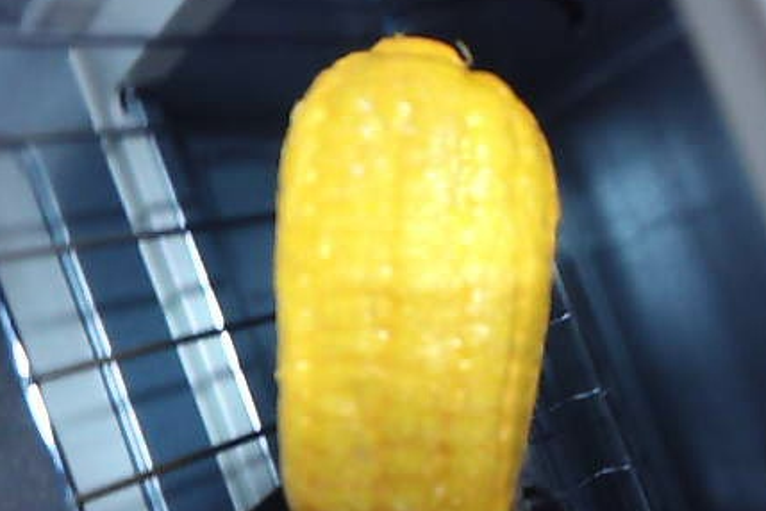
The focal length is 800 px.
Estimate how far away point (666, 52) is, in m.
0.292
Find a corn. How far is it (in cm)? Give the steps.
Pixel: (418, 206)
Edges: (281, 401), (531, 413)
Apparent size = √((531 - 281)² + (413 - 401)²) = 250 px
Physical size ≈ 3.3 cm
Distance = focal length × physical size / apparent size = 800 × 3.3 / 250 = 10.6 cm
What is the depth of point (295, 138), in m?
0.104
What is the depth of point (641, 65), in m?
0.299
